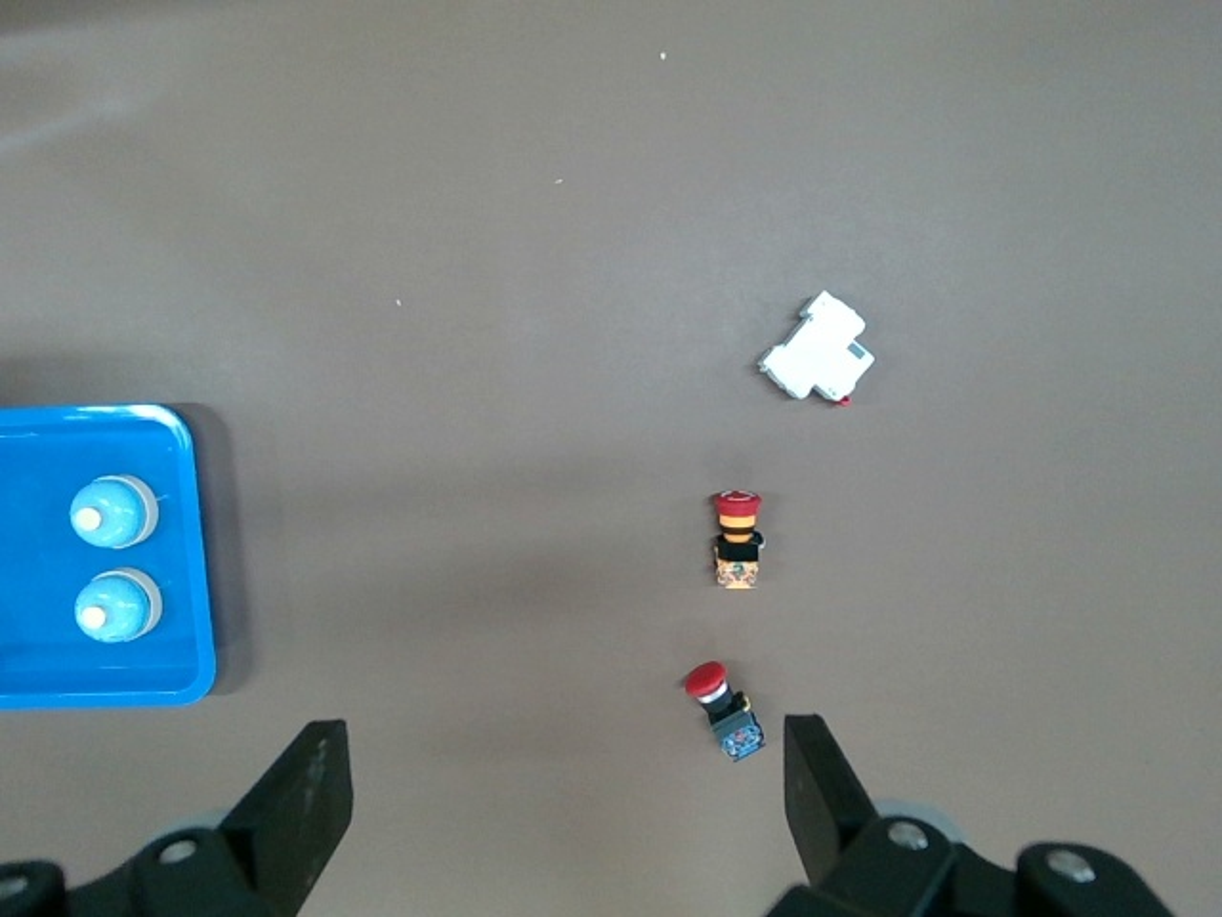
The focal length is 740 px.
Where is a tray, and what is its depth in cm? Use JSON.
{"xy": [180, 558], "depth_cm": 65.2}
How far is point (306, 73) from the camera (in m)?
0.603
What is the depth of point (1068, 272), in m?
0.595
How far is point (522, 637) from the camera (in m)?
0.653
